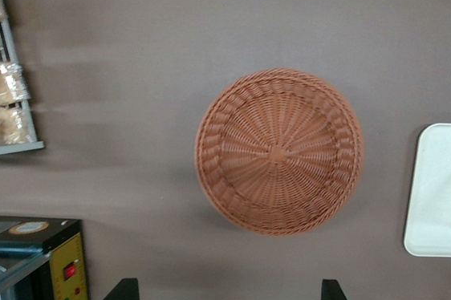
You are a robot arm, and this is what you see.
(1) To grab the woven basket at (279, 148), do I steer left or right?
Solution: I'm going with right.
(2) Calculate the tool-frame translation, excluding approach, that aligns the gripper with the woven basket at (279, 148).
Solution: Shift 5.9 cm right and 4.9 cm up.
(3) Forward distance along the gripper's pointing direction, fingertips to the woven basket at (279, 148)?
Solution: Approx. 42.9 cm.
